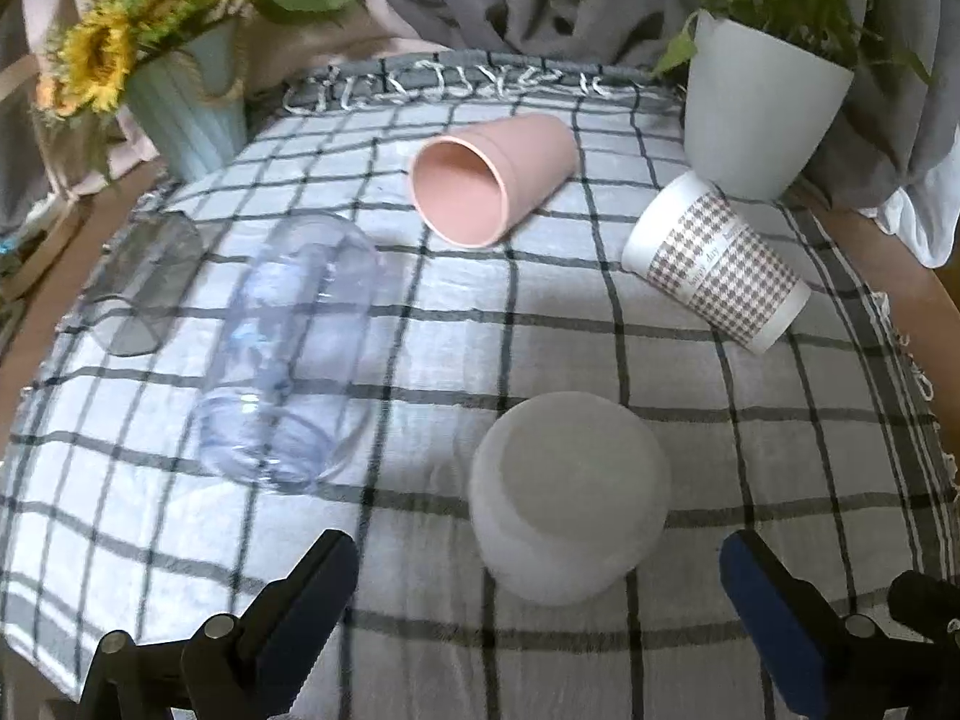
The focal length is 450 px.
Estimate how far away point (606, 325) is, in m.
0.237
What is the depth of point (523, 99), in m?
0.391
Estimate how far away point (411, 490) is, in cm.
18.3
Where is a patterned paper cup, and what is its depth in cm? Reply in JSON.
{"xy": [689, 244], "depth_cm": 20.4}
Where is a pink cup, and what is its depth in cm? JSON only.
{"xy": [477, 180], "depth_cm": 26.3}
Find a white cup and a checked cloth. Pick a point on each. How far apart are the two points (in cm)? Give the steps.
White cup: at (570, 485), depth ≈ 12.2 cm
Checked cloth: at (457, 710), depth ≈ 13.8 cm
Offset across the image ≈ 10.1 cm
Depth offset = 13.8 - 12.2 = 1.6 cm
Distance = sqrt(offset across the image^2 + depth offset^2) = sqrt(10.1^2 + 1.6^2) = 10.2 cm
